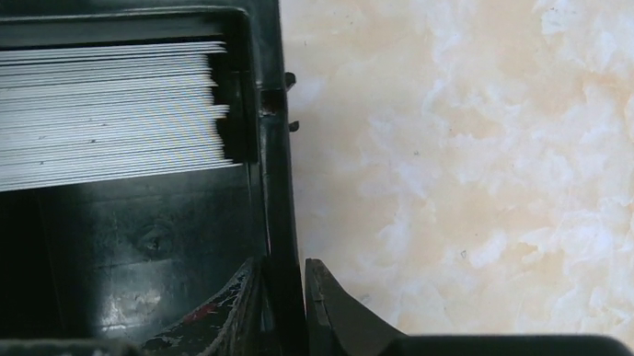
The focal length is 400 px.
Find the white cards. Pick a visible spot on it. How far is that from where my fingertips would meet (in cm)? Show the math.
Where the fingertips would meet: at (285, 267), depth ≈ 14.9 cm
White cards: at (90, 113), depth ≈ 12.7 cm
Ahead = object depth - fingertip depth = 12.7 - 14.9 = -2.2 cm
Right of the fingertips ≈ -6.2 cm
Down from the fingertips ≈ -5.2 cm
Total distance = √(ahead² + right² + down²) = √((-2.2)² + (-6.2)² + (-5.2)²) = 8.4 cm
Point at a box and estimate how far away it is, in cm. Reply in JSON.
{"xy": [146, 227], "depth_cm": 17.5}
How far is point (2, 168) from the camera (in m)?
0.124
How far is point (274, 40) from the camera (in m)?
0.113
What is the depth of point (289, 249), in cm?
12.3
